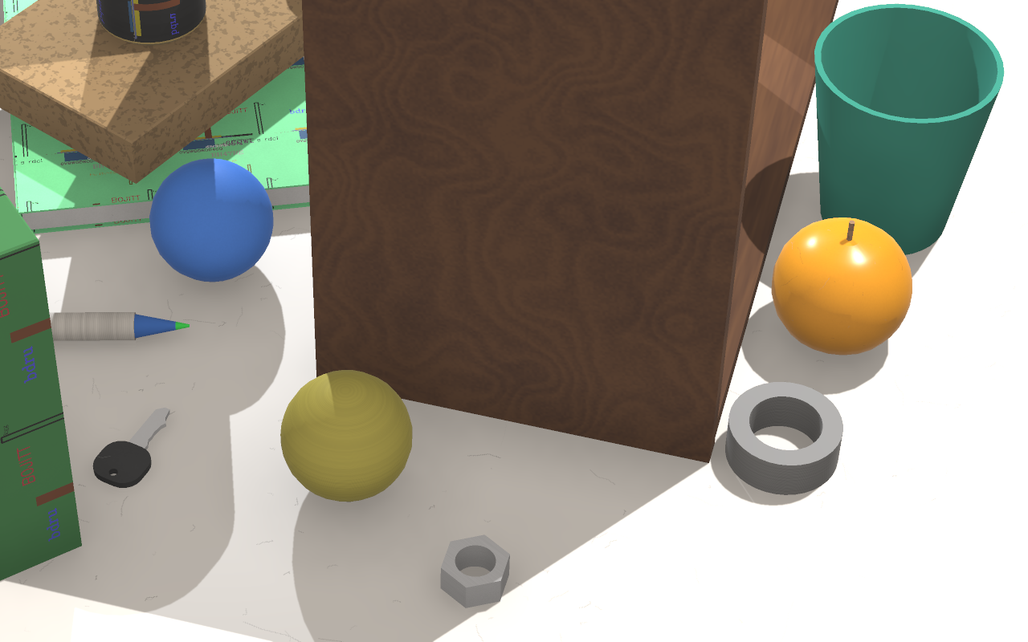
Q1. What is the Euclidean distance between the ball near (211, 220) and the nut near (475, 557)?
A1. Around 0.20 m.

Q2. Tell me how far into the scene the nut near (475, 557) sits, measured from the camera.
A2. Around 1.07 m.

Q3. How far is the key near (129, 454) to the spot at pixel (218, 124)?
A3. Around 0.21 m.

Q4. Say the depth of the spot at pixel (377, 38).
A4. Around 1.01 m.

Q5. Pick the farther one: the spot at pixel (295, 148) or the spot at pixel (442, 134).
A5. The spot at pixel (295, 148).

Q6. I'd like the distance from the camera to the ball near (211, 220).
A6. Around 1.16 m.

Q7. What's the 3D distance the spot at pixel (707, 389) to the spot at pixel (377, 38)?
A7. Around 0.21 m.

Q8. What depth does the camera see the key near (129, 454) at?
A8. Around 1.11 m.

